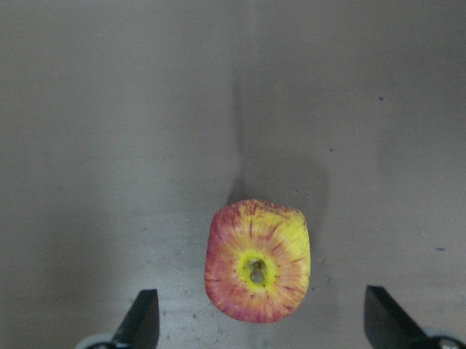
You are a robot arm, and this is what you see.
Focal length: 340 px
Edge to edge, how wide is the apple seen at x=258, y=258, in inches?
Approximately 2.1 in
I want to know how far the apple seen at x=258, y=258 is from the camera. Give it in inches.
Approximately 6.9 in
